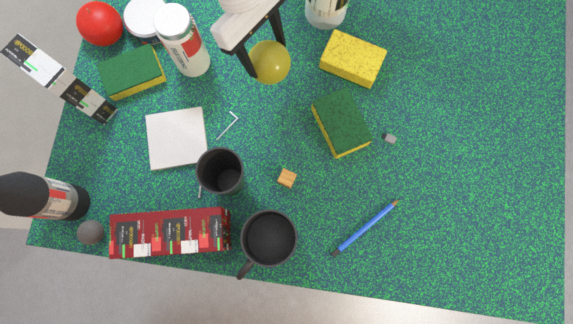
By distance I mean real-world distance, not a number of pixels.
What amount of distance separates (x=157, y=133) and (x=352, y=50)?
36.6 centimetres

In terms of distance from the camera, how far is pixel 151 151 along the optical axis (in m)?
0.661

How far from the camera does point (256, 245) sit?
2.082 ft

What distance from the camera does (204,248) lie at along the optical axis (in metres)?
0.547

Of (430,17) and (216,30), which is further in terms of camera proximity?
(430,17)

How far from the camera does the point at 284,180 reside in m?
0.636

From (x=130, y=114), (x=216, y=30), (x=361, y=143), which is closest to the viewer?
(x=216, y=30)

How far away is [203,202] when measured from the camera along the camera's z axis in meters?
0.653

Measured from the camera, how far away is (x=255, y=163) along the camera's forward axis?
66.6 centimetres

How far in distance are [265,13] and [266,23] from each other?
0.208 metres

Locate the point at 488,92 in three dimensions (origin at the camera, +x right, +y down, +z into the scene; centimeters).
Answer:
(36.1, -12.5, 69.1)

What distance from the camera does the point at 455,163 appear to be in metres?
0.665

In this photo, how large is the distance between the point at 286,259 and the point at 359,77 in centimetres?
32.9

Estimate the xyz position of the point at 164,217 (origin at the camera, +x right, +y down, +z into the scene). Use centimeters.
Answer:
(-17.6, 8.0, 55.6)

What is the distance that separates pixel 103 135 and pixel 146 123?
80 mm

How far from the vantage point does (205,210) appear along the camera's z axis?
0.558 m

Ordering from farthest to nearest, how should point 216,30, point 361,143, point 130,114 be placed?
point 130,114 > point 361,143 > point 216,30

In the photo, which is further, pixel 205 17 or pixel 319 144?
pixel 205 17

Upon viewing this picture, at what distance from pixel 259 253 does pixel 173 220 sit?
155 mm

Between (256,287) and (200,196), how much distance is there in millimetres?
694

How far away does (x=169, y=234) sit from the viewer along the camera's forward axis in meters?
0.551

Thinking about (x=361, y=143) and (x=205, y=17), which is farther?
(x=205, y=17)

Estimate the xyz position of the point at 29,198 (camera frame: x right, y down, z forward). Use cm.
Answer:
(-33.7, 4.7, 50.6)
